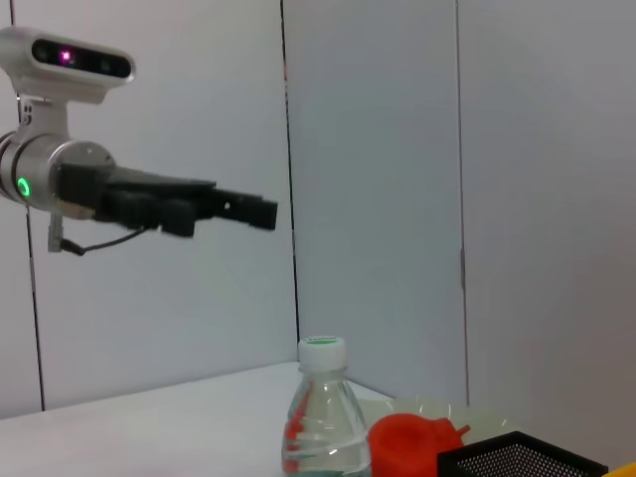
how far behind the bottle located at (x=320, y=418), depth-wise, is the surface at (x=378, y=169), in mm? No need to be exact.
About 420 mm
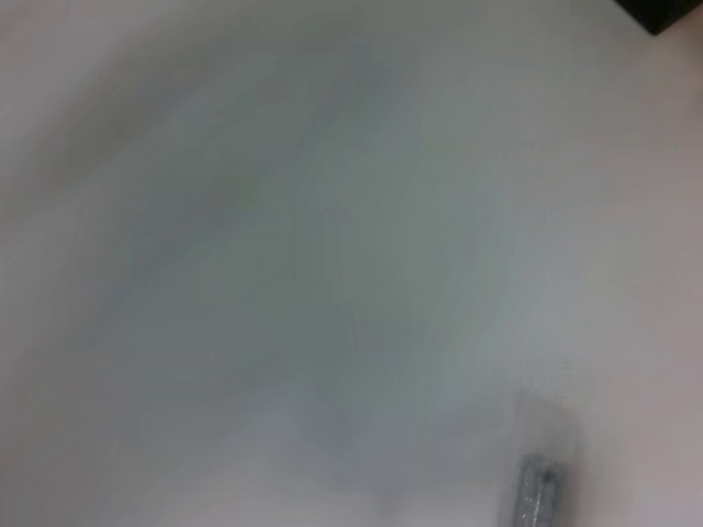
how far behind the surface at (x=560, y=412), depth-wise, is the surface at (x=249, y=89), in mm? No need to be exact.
About 45 mm
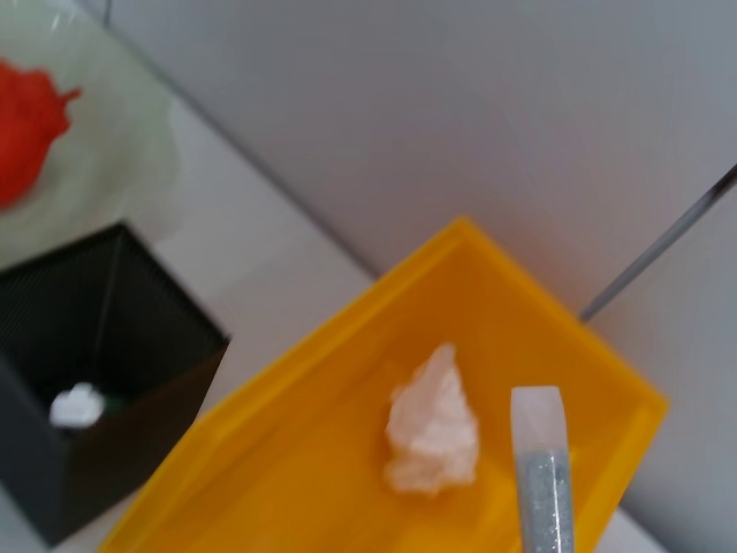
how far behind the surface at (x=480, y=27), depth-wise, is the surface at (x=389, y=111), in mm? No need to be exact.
About 58 mm
